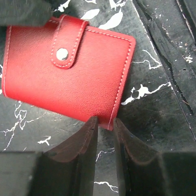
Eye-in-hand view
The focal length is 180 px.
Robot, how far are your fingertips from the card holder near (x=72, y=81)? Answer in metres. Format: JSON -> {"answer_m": 0.042}
